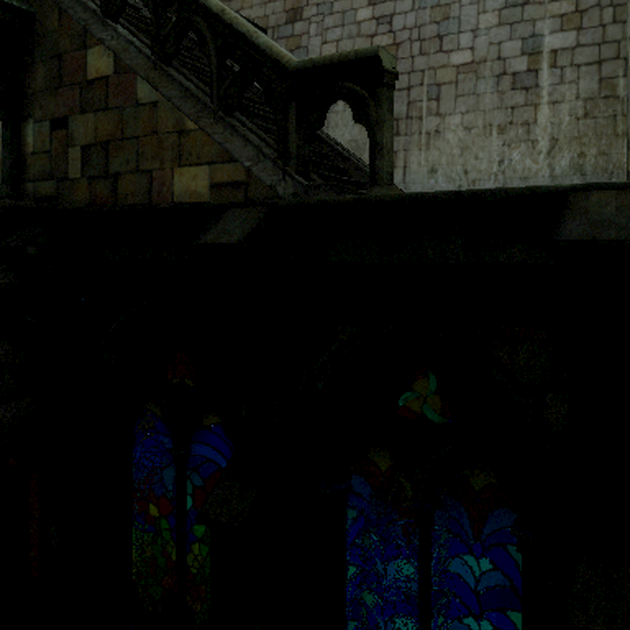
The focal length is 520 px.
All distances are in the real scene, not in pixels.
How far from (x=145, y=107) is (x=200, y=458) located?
256 inches

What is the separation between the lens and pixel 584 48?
8.12 m

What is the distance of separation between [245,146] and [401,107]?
5967mm

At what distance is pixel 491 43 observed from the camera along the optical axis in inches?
356

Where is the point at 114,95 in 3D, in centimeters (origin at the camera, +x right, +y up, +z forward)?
(-227, 254, 614)

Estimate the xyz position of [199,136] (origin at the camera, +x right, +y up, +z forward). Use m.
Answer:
(-1.17, 1.87, 5.48)

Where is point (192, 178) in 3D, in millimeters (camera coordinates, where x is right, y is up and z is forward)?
(-1244, 1457, 5581)

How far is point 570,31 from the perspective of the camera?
8.25 m

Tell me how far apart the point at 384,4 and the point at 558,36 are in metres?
3.84

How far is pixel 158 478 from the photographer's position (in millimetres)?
8076

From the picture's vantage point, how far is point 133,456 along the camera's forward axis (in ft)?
24.8

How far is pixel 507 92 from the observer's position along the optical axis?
29.2 ft

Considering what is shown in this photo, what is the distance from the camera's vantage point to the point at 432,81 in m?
9.72

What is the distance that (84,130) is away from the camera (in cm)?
648

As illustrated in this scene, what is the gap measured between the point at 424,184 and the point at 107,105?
227 inches

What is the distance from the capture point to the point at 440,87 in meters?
9.63

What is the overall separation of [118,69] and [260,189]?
2.51 meters
